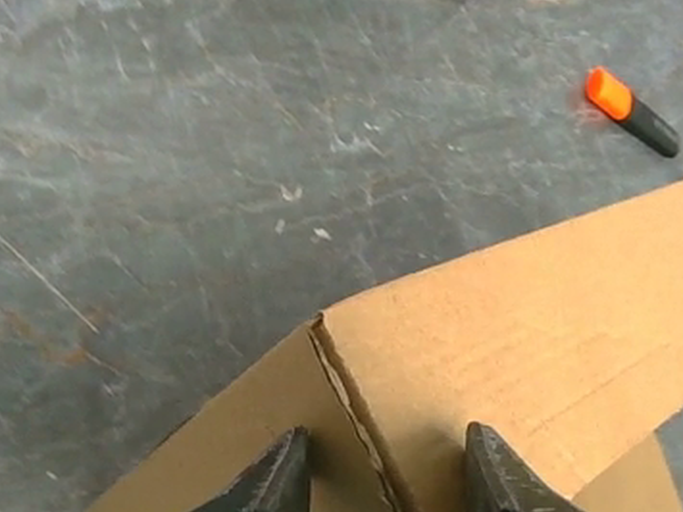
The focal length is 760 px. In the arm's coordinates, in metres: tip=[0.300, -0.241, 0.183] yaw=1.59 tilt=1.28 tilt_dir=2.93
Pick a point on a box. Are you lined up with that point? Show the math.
Box: at (570, 335)
Going straight down, the gripper lands at: (387, 446)
Error right in the image ≈ 0.048 m
Error up in the image ≈ 0.031 m
Image right, in the arm's axes = (cos(yaw), sin(yaw)) = (cos(1.59), sin(1.59)) = (-0.019, 1.000)
Image up, in the arm's axes = (-sin(yaw), cos(yaw)) = (-1.000, -0.019)
Move = error right · image right + error up · image up = 0.048 · (-0.019, 1.000) + 0.031 · (-1.000, -0.019) = (-0.032, 0.047) m
Goal = tip + move = (0.300, -0.241) + (-0.032, 0.047) = (0.268, -0.194) m
Length of the move = √((-0.032)² + 0.047²) = 0.057 m
Lined up (within 0.02 m)? 0.057 ≥ 0.02, so no
